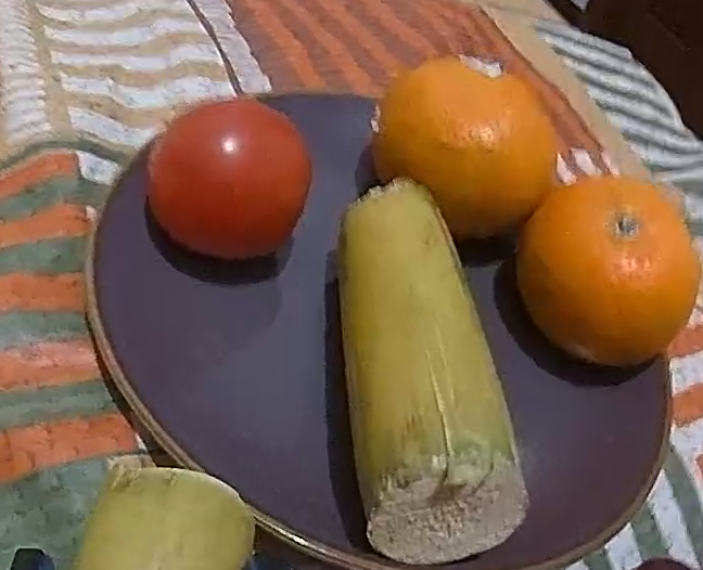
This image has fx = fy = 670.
The nearer to the camera, of the spot at <502, 549> and the spot at <491, 264>, is the spot at <502, 549>.
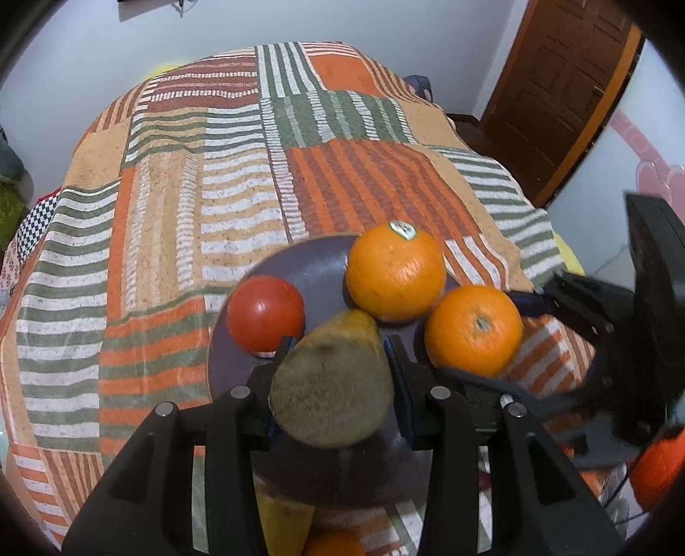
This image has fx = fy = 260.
The nearer to the camera, of the spot at <291, 384> and the spot at <447, 301>, is the spot at <291, 384>.
